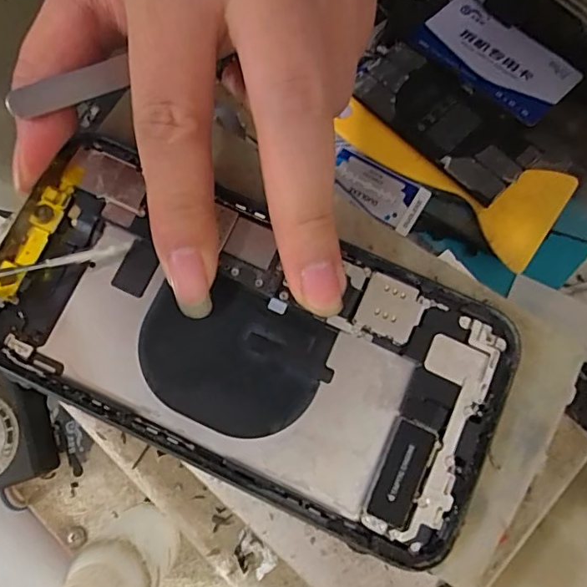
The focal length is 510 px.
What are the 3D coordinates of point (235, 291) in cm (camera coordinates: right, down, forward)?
(-1.7, -0.1, 14.9)

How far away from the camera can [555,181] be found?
10.47 inches

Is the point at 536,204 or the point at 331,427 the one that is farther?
the point at 536,204

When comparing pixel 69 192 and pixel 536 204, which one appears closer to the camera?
pixel 69 192

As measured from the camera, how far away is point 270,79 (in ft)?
0.389

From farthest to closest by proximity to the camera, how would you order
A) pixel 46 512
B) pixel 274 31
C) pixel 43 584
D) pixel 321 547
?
pixel 43 584 > pixel 46 512 > pixel 321 547 > pixel 274 31

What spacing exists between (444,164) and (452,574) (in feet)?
0.619

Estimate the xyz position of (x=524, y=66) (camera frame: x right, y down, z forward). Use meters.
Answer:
(0.126, -0.124, 0.277)

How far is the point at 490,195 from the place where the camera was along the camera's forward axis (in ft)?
0.846

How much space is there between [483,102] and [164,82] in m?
0.204

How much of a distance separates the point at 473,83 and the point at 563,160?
62 millimetres

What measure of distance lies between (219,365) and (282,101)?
0.247 ft

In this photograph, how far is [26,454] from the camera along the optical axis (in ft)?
0.781

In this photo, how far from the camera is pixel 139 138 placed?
13.6cm

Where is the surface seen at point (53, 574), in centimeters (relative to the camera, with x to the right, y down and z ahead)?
(-33.2, 38.7, 70.1)

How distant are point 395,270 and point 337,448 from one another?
0.054 metres

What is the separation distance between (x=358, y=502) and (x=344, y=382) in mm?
32

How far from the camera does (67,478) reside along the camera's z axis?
265mm

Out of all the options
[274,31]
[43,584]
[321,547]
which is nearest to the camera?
[274,31]

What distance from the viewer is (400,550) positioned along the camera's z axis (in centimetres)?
13.8

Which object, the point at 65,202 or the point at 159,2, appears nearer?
the point at 159,2

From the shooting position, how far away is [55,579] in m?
0.700

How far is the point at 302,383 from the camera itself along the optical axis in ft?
0.486
